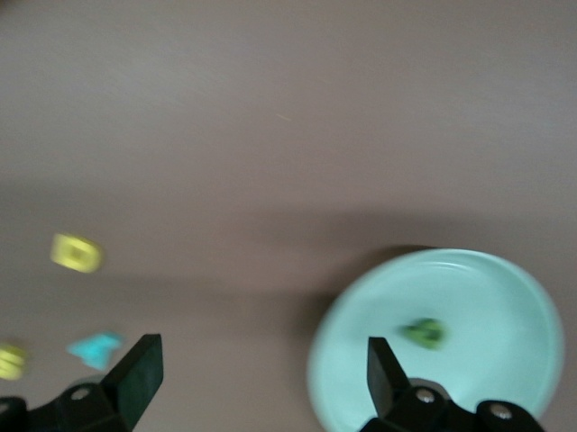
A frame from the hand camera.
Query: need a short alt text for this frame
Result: Gripper above mint plate and small colourful pieces
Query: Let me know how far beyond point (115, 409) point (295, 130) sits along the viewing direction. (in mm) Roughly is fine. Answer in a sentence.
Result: It's 150 mm deeper.
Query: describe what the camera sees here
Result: A robot's black gripper fingers are over a plain greyish-brown surface with a pale mint plate holding a small green piece, and a few small yellow and blue pieces lie off to the left.
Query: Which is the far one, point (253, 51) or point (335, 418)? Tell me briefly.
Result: Point (335, 418), I'd say.
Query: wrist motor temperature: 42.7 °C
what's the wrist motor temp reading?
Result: 42.7 °C
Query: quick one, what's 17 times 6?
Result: 102
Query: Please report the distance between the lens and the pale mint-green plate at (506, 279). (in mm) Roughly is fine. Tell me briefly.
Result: Close to 277 mm.
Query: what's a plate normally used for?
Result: It's used for holding or serving food.
